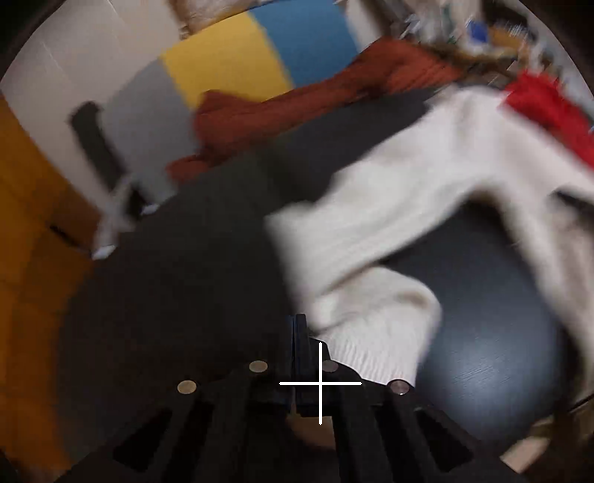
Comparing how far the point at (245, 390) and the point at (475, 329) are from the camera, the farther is the point at (475, 329).
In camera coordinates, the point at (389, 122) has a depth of 0.296 m.
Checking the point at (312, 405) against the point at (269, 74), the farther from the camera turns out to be the point at (269, 74).
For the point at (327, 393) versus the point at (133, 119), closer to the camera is the point at (327, 393).
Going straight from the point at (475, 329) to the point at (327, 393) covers 0.160 m.
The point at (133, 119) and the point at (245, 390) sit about 1.063 m from each other.
